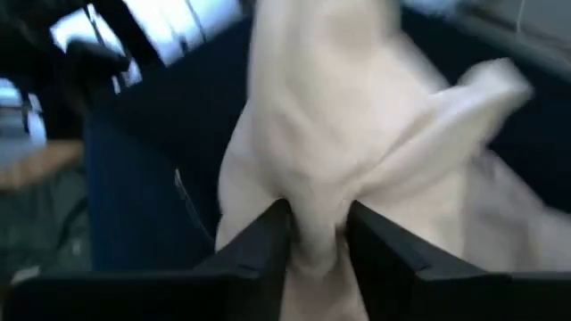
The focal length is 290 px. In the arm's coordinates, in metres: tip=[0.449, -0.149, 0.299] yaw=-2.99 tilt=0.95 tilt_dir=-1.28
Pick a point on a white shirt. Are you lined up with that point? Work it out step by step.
White shirt: pixel (317, 218)
Where the gripper would land if lowered straight down: (316, 210)
Offset right in the picture ≈ 0.001 m
Offset up in the picture ≈ -0.008 m
Picture right, in the arm's axes = (cos(yaw), sin(yaw)) = (cos(-2.99), sin(-2.99)) = (-0.989, -0.151)
Picture up, in the arm's axes = (-sin(yaw), cos(yaw)) = (0.151, -0.989)
Move = offset right * picture right + offset up * picture up = 0.001 * (-0.989, -0.151) + (-0.008) * (0.151, -0.989) = (-0.002, 0.008) m
New position = tip + move = (0.449, -0.149) + (-0.002, 0.008) = (0.447, -0.141) m
Length of the move = sqrt((-0.002)^2 + 0.008^2) = 0.008 m
Lined up (within 0.02 m)? 0.008 < 0.02, so yes
